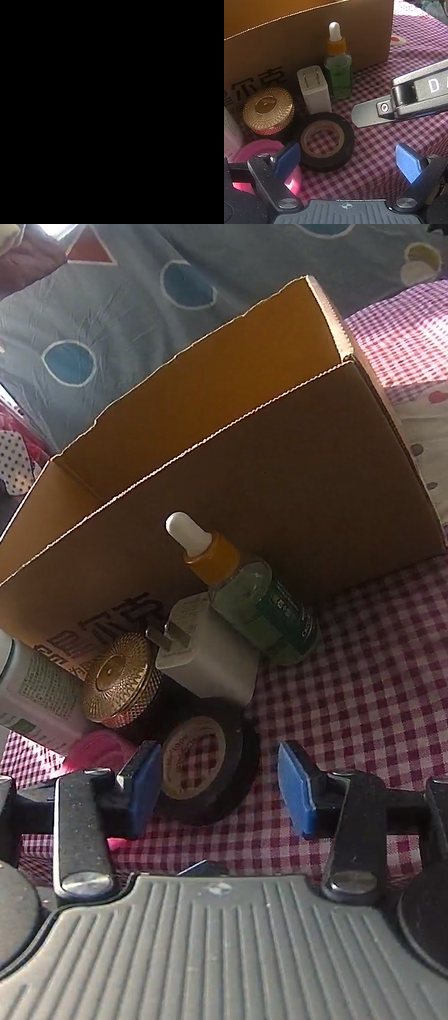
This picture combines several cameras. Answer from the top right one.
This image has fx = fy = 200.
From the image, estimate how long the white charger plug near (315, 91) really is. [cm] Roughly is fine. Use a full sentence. In real life, the white charger plug near (315, 91) is about 5 cm long.
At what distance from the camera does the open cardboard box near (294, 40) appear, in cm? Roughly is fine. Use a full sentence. Relative to the camera, the open cardboard box near (294, 40) sits at a depth of 20 cm.
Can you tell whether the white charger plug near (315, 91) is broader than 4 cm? Nope.
